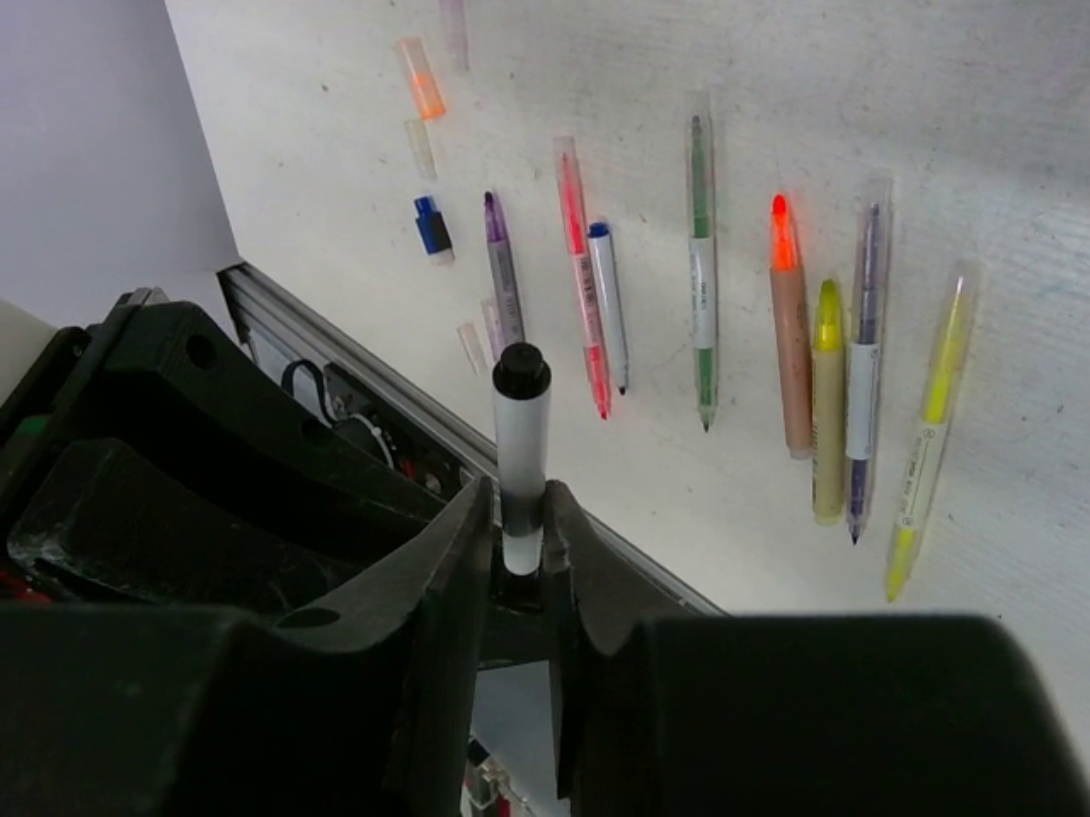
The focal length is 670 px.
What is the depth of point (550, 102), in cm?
29.9
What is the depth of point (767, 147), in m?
0.236
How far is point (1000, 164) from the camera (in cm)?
18.8
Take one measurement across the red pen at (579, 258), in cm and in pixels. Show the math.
True span: about 14.4 cm
Endpoints: (562, 138), (603, 419)
Span in pixels = sqrt((603 - 562)^2 + (419 - 138)^2) = 284 px
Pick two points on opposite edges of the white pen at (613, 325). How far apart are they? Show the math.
True span: about 8.7 cm
Endpoints: (596, 222), (624, 391)
Span in pixels = sqrt((624 - 596)^2 + (391 - 222)^2) = 171 px
